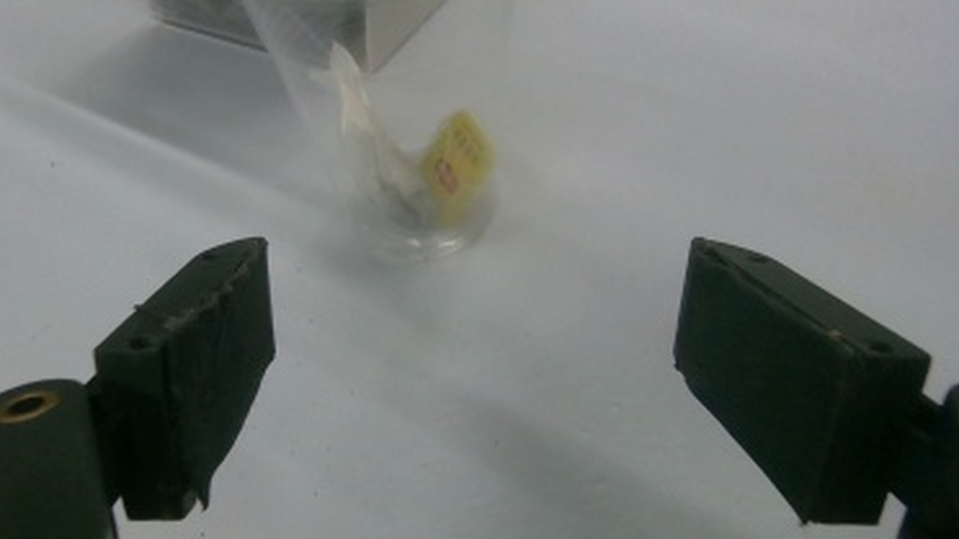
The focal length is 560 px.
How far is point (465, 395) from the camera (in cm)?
14.7
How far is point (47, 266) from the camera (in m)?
0.19
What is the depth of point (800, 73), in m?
0.21
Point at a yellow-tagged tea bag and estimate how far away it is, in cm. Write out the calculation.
Location: (457, 158)
Edge pixels: (426, 152), (481, 184)
Size in pixels = √((481 − 426)² + (184 − 152)²) = 64 px
Real size ≈ 2.1 cm
Distance = focal length × real size ÷ size in pixels = 560 × 2.1 ÷ 64 = 18.4 cm
